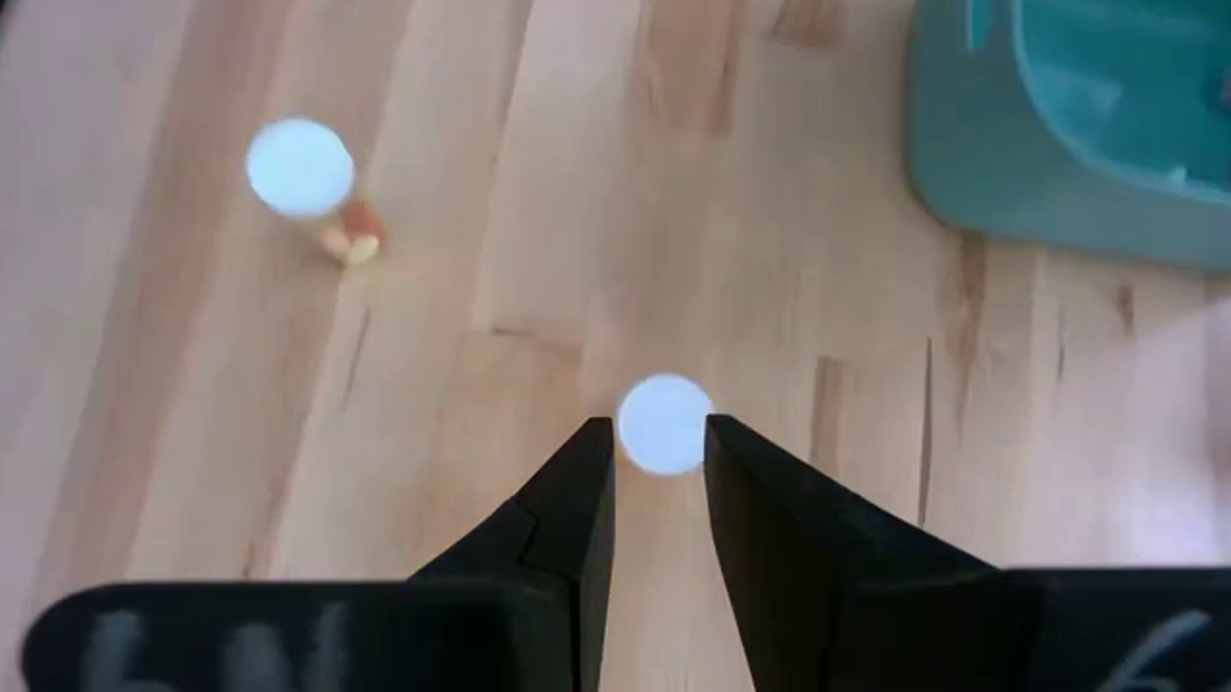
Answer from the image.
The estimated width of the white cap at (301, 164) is 2.7 cm.
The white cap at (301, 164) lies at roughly 16.5 cm from the camera.
